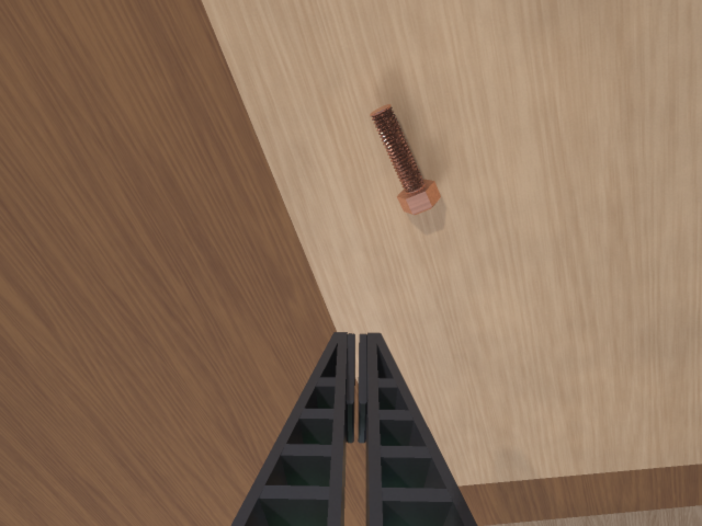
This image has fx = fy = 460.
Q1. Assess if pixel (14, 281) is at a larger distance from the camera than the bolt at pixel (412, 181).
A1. yes

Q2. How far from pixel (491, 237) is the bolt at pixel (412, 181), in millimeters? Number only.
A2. 61

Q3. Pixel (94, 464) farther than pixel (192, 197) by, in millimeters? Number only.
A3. 144

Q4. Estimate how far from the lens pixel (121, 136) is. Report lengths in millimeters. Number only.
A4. 260

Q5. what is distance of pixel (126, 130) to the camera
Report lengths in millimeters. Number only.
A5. 258

